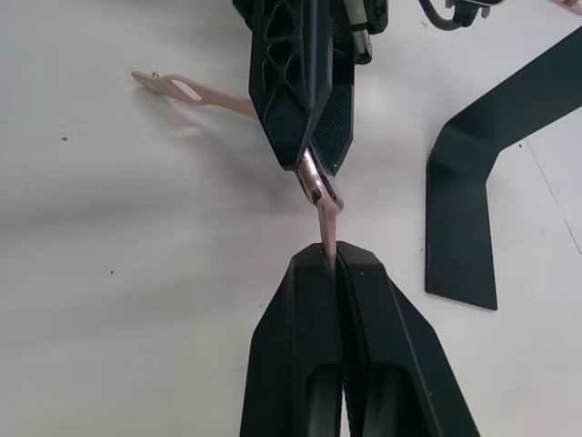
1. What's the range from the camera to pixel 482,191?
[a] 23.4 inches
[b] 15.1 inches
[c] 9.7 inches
[c]
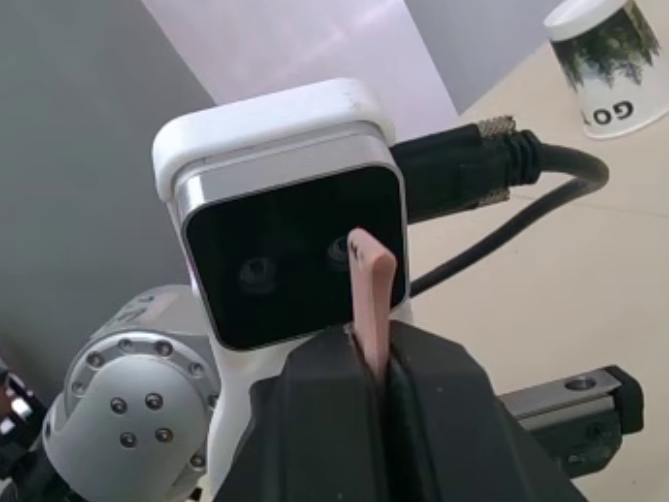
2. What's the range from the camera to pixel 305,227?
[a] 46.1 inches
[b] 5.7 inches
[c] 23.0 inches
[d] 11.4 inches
[b]
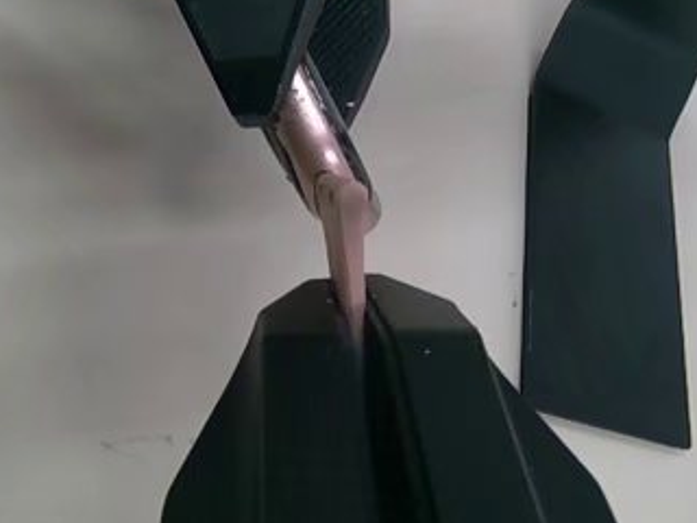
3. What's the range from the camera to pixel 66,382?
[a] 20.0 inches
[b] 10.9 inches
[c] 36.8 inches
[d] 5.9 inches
[d]
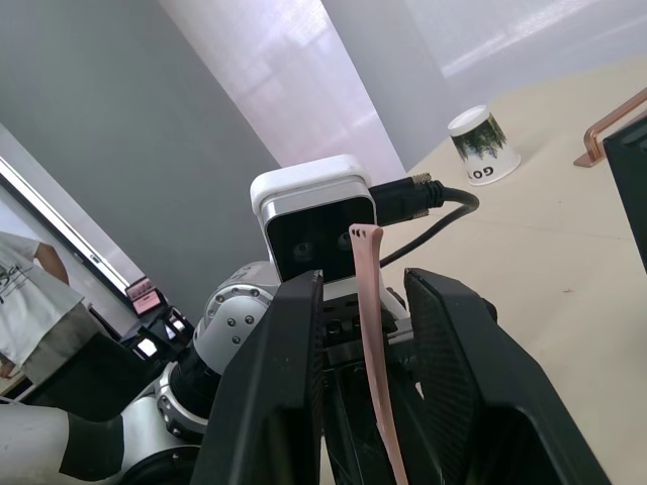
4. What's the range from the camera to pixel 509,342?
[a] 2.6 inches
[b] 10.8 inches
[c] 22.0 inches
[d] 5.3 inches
[a]
